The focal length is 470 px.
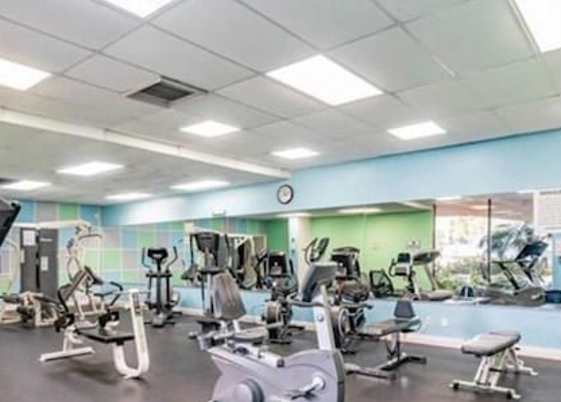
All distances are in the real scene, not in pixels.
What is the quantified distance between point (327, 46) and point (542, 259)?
4.39m

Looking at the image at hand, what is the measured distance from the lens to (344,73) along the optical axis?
389 cm

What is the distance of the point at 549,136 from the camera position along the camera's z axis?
5726mm

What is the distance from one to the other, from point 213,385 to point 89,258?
777 centimetres

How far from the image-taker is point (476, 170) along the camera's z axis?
20.3 feet

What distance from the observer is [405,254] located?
7261mm

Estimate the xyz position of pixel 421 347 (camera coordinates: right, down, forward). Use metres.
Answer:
(1.80, 1.90, 6.14)

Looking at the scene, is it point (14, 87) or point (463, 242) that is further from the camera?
point (463, 242)

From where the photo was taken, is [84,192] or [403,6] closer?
[403,6]

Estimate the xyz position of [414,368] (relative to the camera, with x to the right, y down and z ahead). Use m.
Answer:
(1.40, 1.78, 5.00)

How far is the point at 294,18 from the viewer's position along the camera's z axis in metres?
2.94

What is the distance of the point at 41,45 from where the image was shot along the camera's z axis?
311 centimetres

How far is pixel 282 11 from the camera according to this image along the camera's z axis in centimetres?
285

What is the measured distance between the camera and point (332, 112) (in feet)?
15.9

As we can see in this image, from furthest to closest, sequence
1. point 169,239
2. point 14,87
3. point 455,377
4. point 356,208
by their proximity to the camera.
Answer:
point 169,239 > point 356,208 > point 455,377 > point 14,87

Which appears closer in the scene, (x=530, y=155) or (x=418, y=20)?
(x=418, y=20)

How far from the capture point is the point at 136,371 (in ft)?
14.9

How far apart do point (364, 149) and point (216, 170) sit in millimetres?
2351

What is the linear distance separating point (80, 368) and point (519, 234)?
5.57 metres

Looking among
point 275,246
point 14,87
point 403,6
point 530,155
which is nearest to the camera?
point 403,6

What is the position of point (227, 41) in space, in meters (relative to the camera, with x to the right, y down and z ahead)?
(-0.36, -1.06, 3.18)

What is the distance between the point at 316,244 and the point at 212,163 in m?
2.17

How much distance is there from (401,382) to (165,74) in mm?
3482
